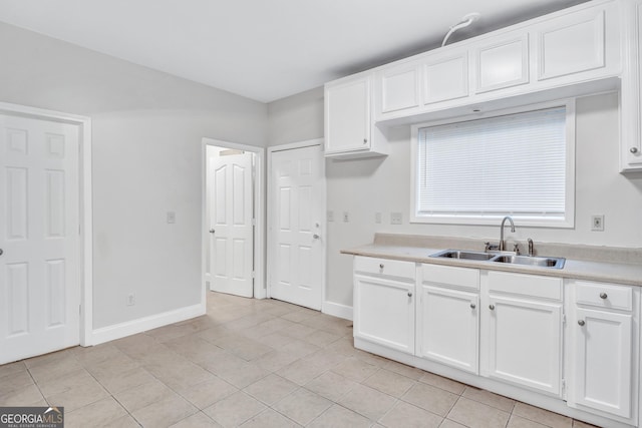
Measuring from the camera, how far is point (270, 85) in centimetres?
402

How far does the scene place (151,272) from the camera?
3547 millimetres

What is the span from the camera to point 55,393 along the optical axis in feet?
7.65

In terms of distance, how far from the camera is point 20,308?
2.82 metres

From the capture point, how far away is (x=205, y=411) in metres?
2.15

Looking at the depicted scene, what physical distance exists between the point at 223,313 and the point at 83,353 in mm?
1404

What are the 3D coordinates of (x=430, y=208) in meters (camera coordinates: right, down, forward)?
(1.04, -0.05, 3.25)

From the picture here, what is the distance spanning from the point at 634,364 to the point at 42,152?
437 centimetres

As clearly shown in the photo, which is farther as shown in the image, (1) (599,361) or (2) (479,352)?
(2) (479,352)

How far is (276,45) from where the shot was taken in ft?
10.0

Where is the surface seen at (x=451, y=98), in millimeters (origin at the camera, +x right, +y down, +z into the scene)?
(1031, -908, 2709)

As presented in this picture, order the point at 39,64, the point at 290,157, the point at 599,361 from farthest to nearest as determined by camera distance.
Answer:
1. the point at 290,157
2. the point at 39,64
3. the point at 599,361

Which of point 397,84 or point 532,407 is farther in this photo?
point 397,84

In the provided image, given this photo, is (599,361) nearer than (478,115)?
Yes

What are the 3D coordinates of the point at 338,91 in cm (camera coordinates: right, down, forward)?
(18, -123, 345)

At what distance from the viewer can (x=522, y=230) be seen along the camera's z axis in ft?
8.91

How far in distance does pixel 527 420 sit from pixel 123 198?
12.0 ft

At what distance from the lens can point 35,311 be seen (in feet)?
9.49

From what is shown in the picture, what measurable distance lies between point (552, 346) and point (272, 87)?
3.64m

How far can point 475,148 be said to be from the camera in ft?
9.86

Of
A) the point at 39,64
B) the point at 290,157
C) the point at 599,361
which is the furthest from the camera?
the point at 290,157

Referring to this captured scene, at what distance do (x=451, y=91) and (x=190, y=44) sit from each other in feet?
7.45

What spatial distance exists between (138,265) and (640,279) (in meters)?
3.88
